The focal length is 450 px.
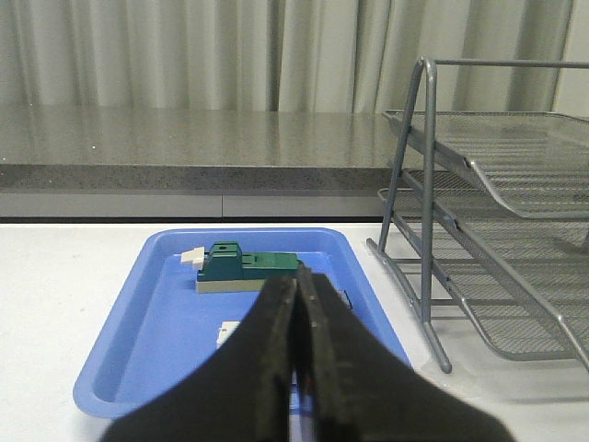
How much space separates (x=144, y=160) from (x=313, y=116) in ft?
1.959

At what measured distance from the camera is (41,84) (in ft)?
3.932

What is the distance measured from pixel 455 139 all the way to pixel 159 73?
86.9cm

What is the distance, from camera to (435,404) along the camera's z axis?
2.42 inches

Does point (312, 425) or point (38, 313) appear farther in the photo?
point (38, 313)

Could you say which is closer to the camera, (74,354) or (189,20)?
(74,354)

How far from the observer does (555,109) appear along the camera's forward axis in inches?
52.81

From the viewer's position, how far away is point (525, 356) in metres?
0.365

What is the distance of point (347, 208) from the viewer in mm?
744

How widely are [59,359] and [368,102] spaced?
1070mm

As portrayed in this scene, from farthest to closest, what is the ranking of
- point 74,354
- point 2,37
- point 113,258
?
point 2,37, point 113,258, point 74,354

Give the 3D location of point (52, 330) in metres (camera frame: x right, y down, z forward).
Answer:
(-0.241, 0.129, 0.452)

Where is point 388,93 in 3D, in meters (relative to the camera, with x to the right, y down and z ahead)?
(0.267, -0.306, 1.291)

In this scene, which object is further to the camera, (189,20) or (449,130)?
(189,20)

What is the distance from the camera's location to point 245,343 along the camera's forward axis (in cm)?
8.2

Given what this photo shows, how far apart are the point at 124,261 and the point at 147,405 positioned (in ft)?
1.875

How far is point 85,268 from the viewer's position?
572 mm

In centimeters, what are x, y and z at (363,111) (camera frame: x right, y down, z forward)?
(19.5, -25.6, 130.2)

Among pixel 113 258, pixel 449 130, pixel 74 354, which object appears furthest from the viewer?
pixel 449 130

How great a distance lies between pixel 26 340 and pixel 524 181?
495mm

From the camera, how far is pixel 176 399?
0.064 m

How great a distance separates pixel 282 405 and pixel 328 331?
0.015 m

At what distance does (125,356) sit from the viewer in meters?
0.401
